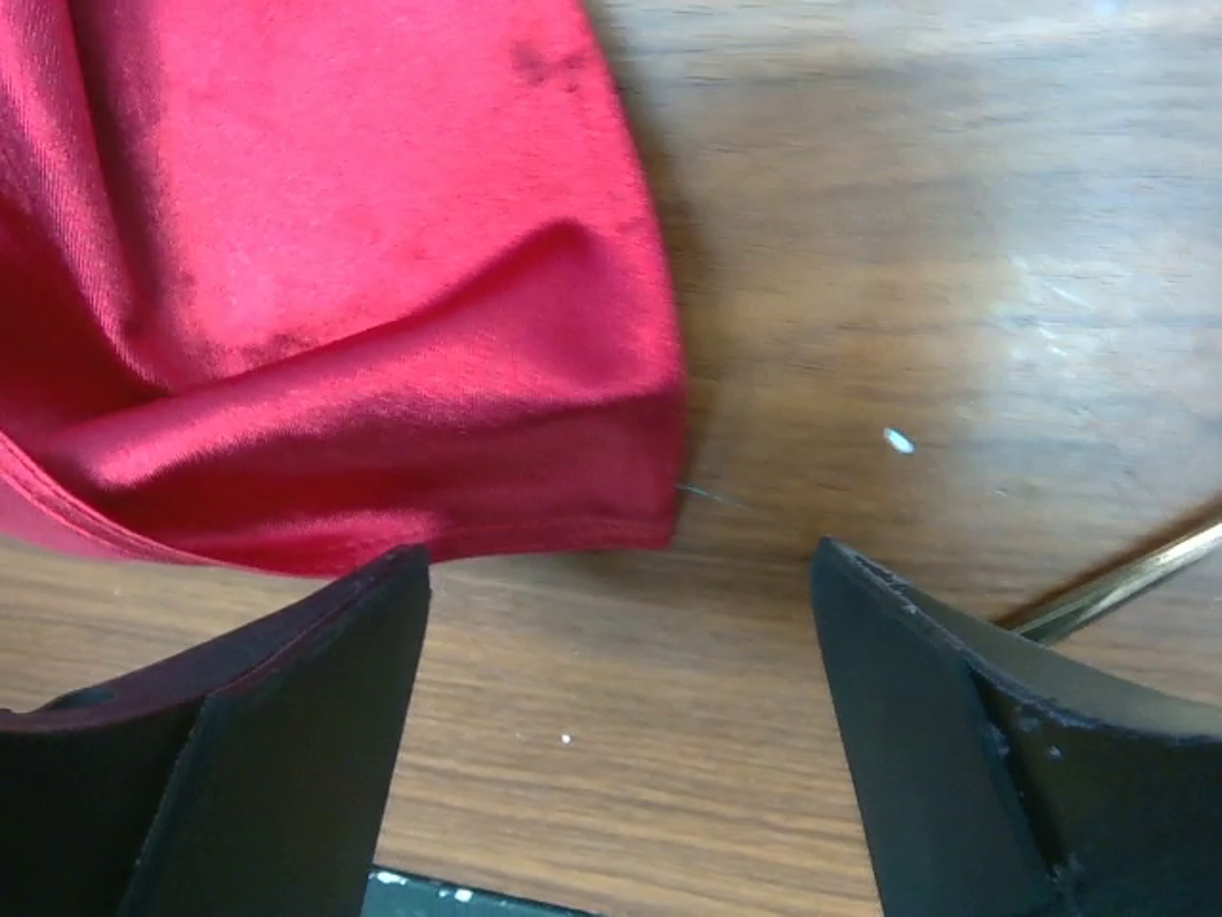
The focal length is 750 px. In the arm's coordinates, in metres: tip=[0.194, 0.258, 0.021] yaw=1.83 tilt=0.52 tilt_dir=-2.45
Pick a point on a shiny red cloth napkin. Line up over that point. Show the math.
Shiny red cloth napkin: pixel (337, 306)
Spot straight below the gripper: (630, 539)
Error right in the picture ≈ -0.058 m
Error up in the picture ≈ 0.047 m
Picture right, in the arm's axes = (cos(yaw), sin(yaw)) = (cos(1.83), sin(1.83)) = (-0.256, 0.967)
Picture up, in the arm's axes = (-sin(yaw), cos(yaw)) = (-0.967, -0.256)
Move = error right × picture right + error up × picture up = -0.058 × (-0.256, 0.967) + 0.047 × (-0.967, -0.256) = (-0.031, -0.068) m
Target = tip + move = (0.194, 0.258) + (-0.031, -0.068) = (0.163, 0.190) m
Distance to move = √((-0.031)² + (-0.068)²) = 0.075 m
Lined up before moving (within 0.02 m)? 0.075 ≥ 0.02, so no
